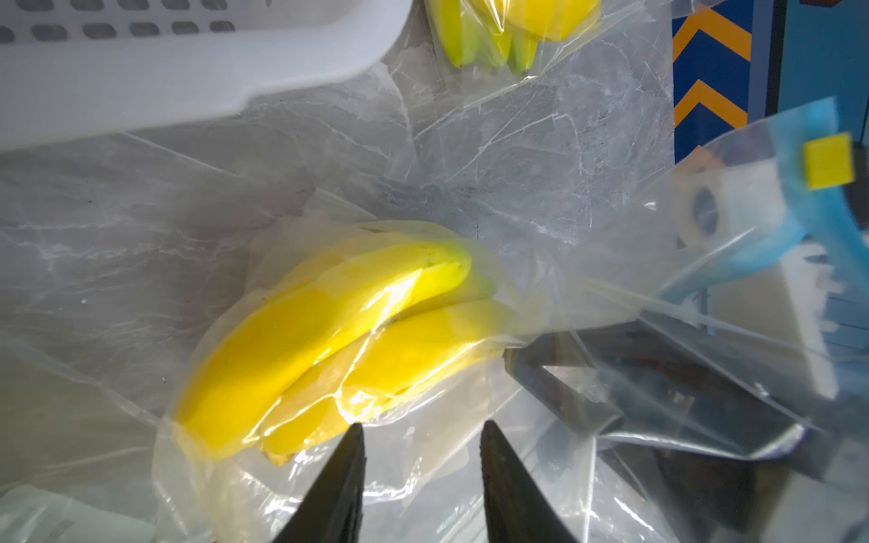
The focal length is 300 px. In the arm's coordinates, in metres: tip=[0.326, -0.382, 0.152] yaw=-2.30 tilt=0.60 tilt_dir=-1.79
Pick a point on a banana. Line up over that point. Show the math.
Banana: pixel (403, 359)
Going straight down, the gripper lands at: (372, 370)
Offset right in the image ≈ 0.014 m
Offset up in the image ≈ 0.002 m
Image right, in the arm's axes = (cos(yaw), sin(yaw)) = (cos(-2.30), sin(-2.30)) = (-0.666, -0.746)
Image up, in the arm's axes = (-sin(yaw), cos(yaw)) = (0.746, -0.666)
Move = offset right * image right + offset up * image up = 0.014 * (-0.666, -0.746) + 0.002 * (0.746, -0.666) = (-0.008, -0.012) m
Goal = tip + move = (0.326, -0.382) + (-0.008, -0.012) = (0.318, -0.394) m
Length of the move = sqrt((-0.008)^2 + (-0.012)^2) = 0.014 m
Lined up before moving (within 0.02 m)? 0.014 < 0.02, so yes
